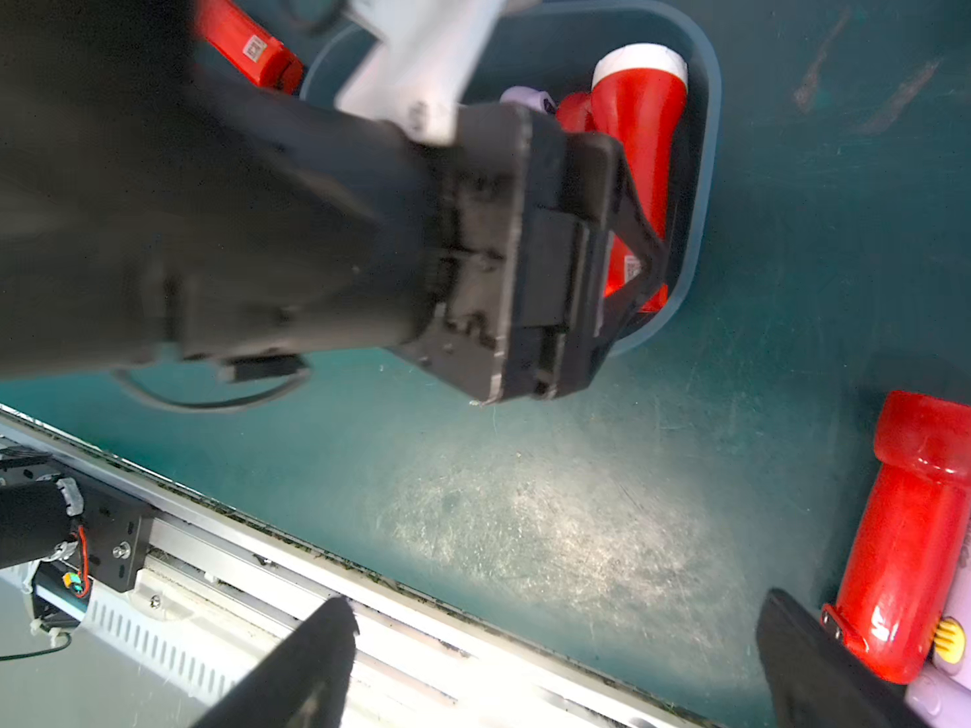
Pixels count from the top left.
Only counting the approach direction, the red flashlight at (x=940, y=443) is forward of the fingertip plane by 10.0 cm.
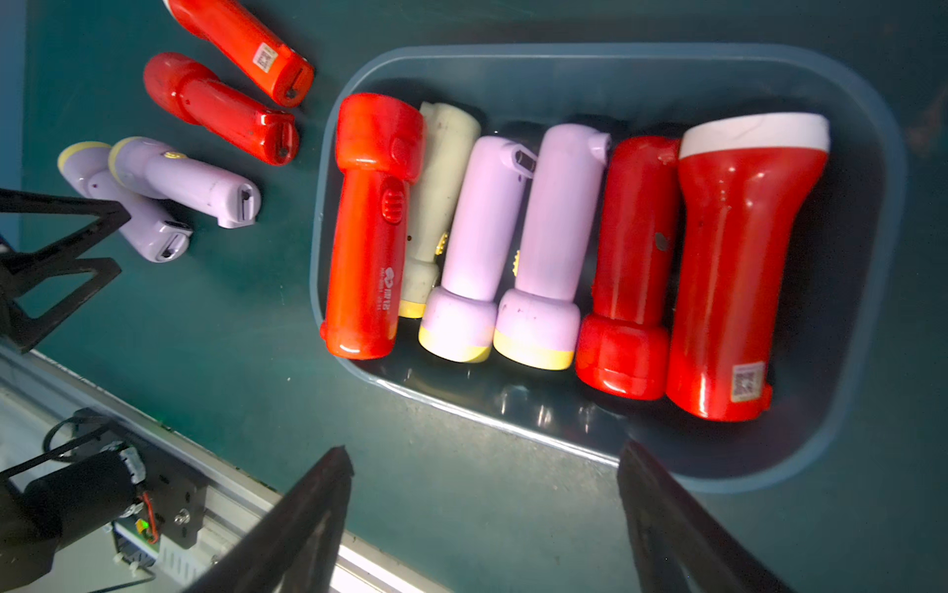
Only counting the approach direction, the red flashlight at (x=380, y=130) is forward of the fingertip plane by 11.3 cm.
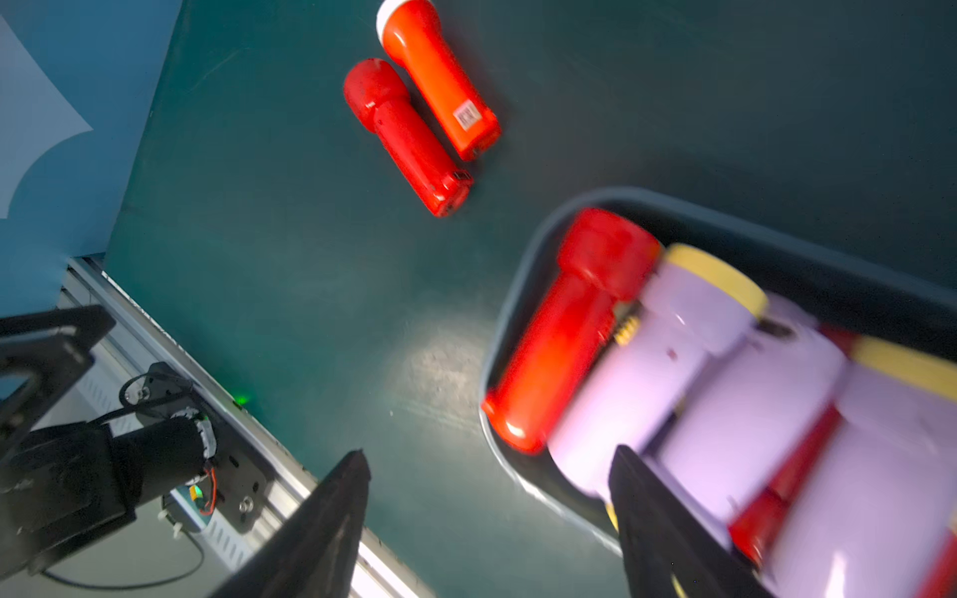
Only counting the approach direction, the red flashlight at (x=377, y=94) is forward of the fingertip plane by 21.8 cm.
